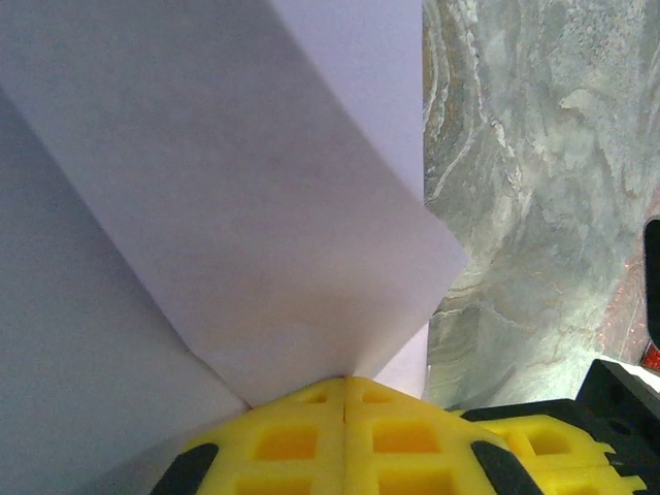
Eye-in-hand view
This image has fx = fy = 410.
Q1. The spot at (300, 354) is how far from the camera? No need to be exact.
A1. Its depth is about 3 inches.

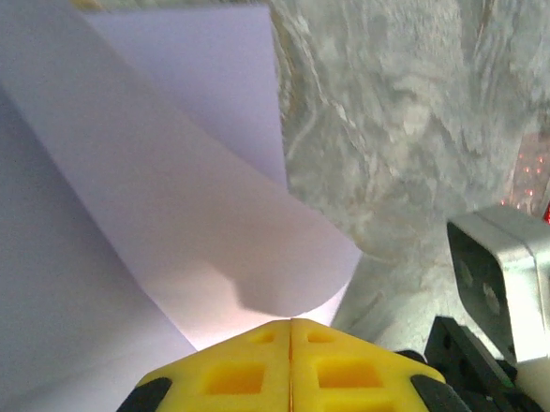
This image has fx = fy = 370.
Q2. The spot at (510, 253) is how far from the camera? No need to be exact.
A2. Its depth is about 4 inches.

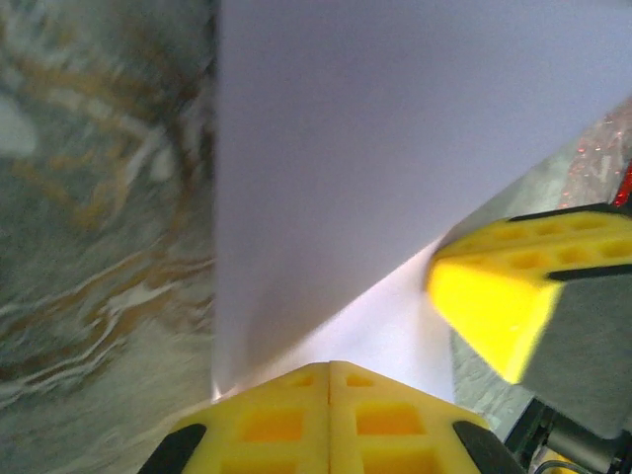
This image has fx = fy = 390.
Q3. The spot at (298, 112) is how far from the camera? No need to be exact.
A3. Its depth is about 3 inches.

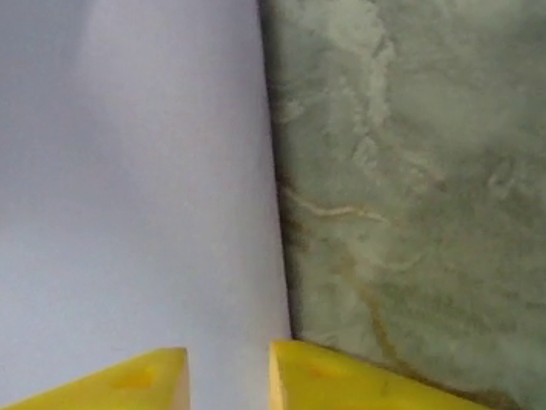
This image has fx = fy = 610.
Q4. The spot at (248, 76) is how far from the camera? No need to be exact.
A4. Its depth is about 3 inches.

